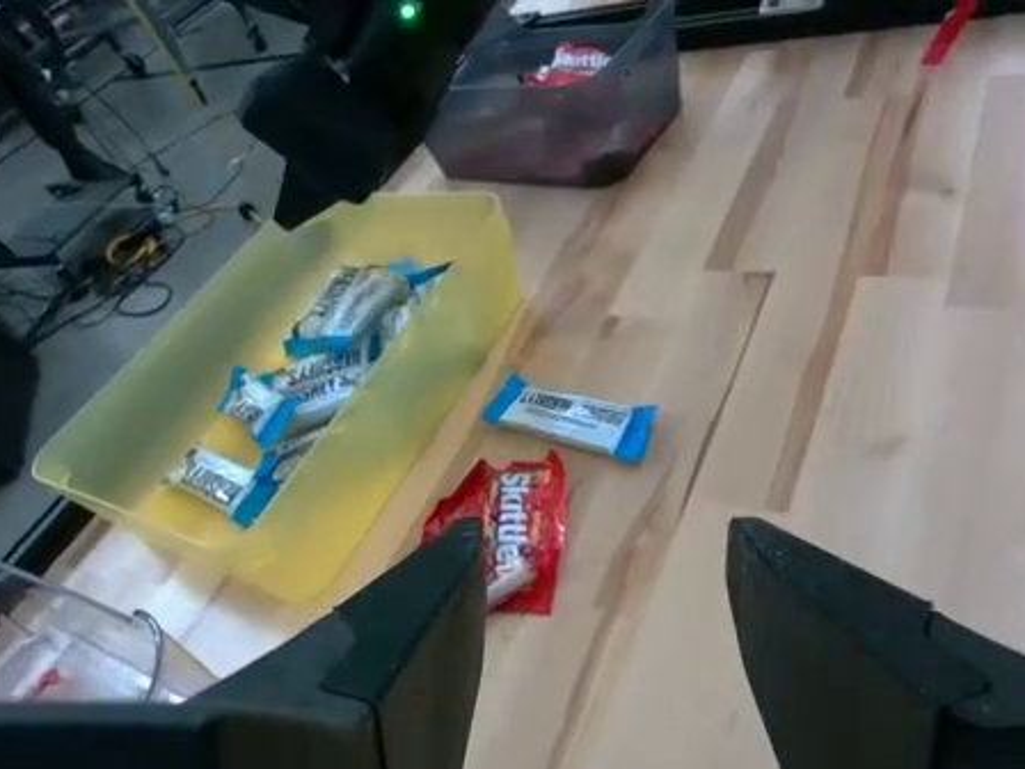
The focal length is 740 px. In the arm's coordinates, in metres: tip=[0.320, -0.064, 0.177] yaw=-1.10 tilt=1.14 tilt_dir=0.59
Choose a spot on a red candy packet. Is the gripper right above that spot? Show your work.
Red candy packet: pixel (513, 495)
Spot straight below the gripper: below the image
Offset right in the image ≈ -0.071 m
Offset up in the image ≈ 0.160 m
Image right, in the arm's axes = (cos(yaw), sin(yaw)) = (cos(-1.10), sin(-1.10)) = (0.454, -0.891)
Image up, in the arm's axes = (-sin(yaw), cos(yaw)) = (0.891, 0.454)
Move = offset right · image right + offset up · image up = -0.071 · (0.454, -0.891) + 0.160 · (0.891, 0.454) = (0.110, 0.136) m
Goal = tip + move = (0.320, -0.064) + (0.110, 0.136) = (0.430, 0.072) m
Distance to move = √(0.110² + 0.136²) = 0.175 m
Lined up (within 0.02 m)? 0.175 ≥ 0.02, so no
